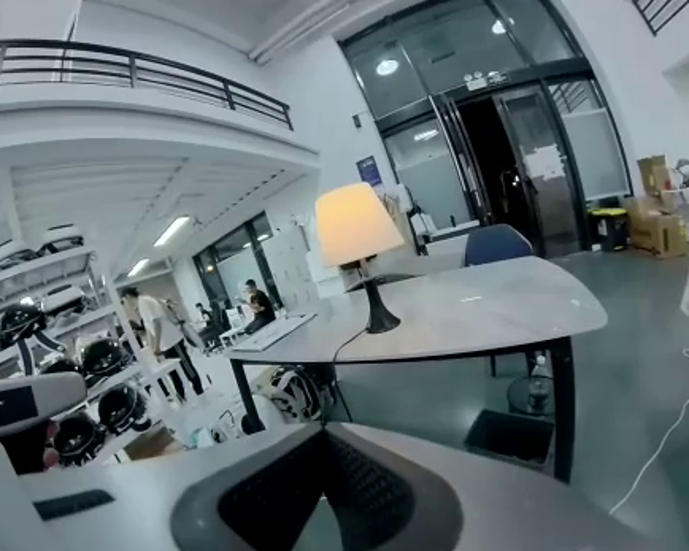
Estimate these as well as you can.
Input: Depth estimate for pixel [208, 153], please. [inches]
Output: It's 84.1 in away.
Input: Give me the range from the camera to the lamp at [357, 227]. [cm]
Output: 52.2 cm or so.
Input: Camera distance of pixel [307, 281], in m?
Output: Roughly 3.869 m from the viewpoint.
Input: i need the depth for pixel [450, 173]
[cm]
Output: Pixel [450, 173] sits about 320.7 cm away.
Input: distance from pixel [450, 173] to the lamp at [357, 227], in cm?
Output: Just about 332.9 cm.
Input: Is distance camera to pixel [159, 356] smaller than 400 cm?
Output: Yes
